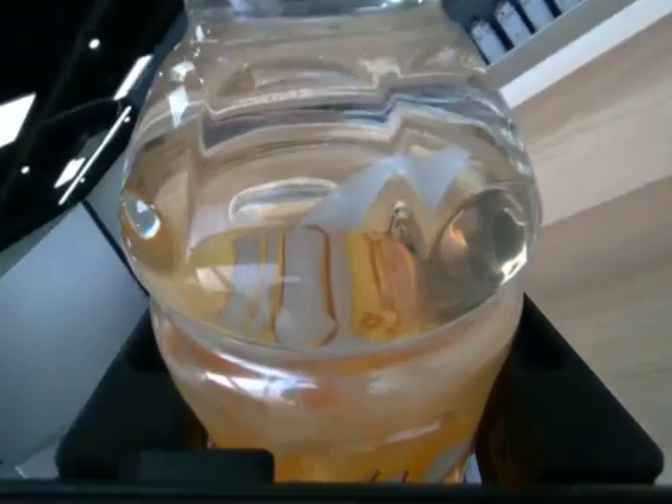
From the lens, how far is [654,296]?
360 millimetres

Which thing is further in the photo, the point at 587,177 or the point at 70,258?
the point at 70,258

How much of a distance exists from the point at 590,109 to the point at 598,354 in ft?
0.82

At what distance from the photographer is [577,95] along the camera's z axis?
464mm

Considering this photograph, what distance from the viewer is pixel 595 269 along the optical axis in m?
0.42

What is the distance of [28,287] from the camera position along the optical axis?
0.80m

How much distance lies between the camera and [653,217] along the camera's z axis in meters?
0.43

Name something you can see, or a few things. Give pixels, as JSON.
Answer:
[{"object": "bottle", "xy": [328, 280]}]

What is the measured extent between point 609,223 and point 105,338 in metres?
0.77

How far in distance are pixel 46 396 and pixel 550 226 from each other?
0.97 metres

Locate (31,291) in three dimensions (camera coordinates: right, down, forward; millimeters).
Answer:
(-565, 74, 804)

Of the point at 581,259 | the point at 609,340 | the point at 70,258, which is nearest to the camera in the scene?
the point at 609,340

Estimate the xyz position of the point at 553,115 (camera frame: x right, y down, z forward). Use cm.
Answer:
(21.8, -13.8, 48.2)

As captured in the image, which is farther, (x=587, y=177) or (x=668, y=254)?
(x=587, y=177)

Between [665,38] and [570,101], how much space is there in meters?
0.08

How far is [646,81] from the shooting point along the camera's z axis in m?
0.44

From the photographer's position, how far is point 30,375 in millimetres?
886

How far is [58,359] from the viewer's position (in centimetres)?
84.8
